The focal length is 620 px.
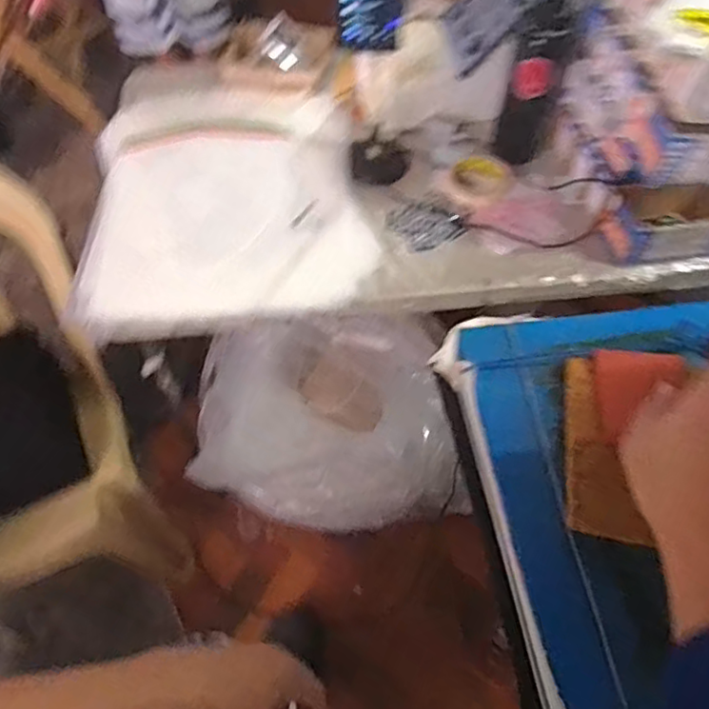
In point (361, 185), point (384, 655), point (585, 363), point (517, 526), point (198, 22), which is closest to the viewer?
point (517, 526)

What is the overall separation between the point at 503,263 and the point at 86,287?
23.69 inches

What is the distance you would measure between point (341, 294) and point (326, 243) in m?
0.094

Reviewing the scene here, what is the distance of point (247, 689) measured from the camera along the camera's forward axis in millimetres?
476

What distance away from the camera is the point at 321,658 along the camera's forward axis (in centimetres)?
140.1

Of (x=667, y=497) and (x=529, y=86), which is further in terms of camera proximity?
(x=529, y=86)

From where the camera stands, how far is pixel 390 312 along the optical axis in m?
0.911

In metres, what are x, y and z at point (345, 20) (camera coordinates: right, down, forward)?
(-0.011, -0.430, 0.776)

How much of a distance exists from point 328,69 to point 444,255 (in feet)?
1.626

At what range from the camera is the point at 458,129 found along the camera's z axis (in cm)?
104.2

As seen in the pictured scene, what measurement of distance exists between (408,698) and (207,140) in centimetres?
117.5

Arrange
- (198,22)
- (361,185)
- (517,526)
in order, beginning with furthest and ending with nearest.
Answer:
(198,22) > (361,185) > (517,526)

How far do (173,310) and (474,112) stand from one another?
0.613m

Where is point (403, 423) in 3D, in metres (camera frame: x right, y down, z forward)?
(0.084, 0.116, 1.085)

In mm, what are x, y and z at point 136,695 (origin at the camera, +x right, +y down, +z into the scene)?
(-149, 232, 439)

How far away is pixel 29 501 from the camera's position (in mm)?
1070

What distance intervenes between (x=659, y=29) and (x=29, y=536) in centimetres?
116.1

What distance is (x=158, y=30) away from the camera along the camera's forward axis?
5.792 ft

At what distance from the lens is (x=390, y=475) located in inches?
40.32

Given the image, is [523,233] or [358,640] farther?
[358,640]

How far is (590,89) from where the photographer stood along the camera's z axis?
90.0cm

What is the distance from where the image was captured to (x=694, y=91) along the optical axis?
66.5cm

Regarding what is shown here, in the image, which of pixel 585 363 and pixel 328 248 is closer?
pixel 585 363
